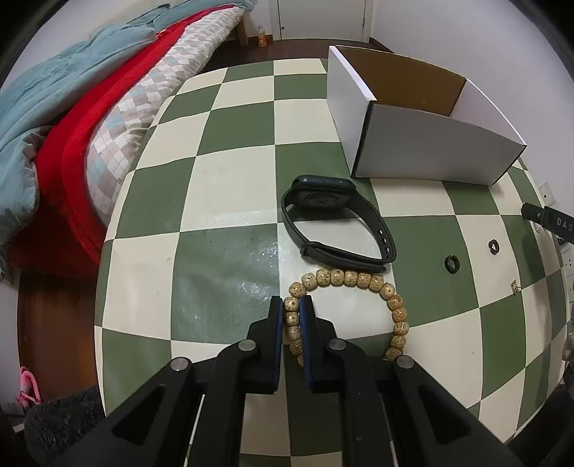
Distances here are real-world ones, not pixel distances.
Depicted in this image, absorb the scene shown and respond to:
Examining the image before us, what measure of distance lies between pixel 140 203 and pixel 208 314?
0.407ft

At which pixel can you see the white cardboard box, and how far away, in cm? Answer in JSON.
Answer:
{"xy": [433, 151], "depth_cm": 12.7}

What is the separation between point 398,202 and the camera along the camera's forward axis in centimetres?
15.4

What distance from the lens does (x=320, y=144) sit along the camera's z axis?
7.04 inches

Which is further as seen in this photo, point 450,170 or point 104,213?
point 104,213

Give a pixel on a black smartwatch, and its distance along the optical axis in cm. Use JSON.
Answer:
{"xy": [333, 218], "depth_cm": 15.0}

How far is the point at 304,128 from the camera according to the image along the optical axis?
18.9 centimetres

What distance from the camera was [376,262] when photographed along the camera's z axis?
0.125 metres

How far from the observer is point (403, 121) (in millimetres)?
107

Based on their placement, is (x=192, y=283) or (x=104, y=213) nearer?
(x=192, y=283)

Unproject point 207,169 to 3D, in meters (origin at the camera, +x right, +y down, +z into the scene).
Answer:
(-0.071, -0.065, 0.175)

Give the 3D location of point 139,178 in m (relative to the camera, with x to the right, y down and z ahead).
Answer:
(-0.153, -0.067, 0.179)

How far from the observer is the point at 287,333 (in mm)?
117

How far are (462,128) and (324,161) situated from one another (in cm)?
11.6

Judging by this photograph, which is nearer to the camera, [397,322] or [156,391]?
[156,391]

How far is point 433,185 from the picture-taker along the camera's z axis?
15.9cm

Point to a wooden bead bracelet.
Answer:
[358, 278]

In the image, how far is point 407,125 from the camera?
0.360 ft

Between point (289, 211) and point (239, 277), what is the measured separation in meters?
0.057

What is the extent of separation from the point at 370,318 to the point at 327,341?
59mm

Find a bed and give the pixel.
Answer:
(90,89)
